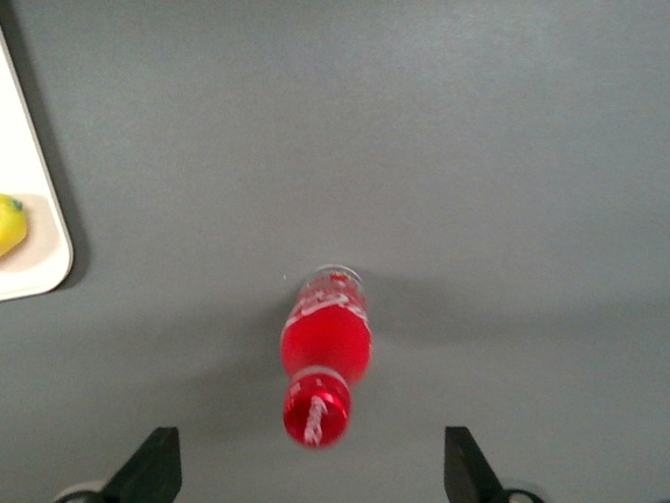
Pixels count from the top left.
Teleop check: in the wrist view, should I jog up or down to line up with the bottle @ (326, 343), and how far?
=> up: 0.7 inches
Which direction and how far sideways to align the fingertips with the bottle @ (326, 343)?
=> right: 0.2 inches
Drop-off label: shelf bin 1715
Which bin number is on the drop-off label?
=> 1715
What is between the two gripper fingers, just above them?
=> A bottle
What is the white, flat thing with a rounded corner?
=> A tray, partly in view
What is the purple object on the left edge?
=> It's yellow, not purple; it looks like a fruit or vegetable
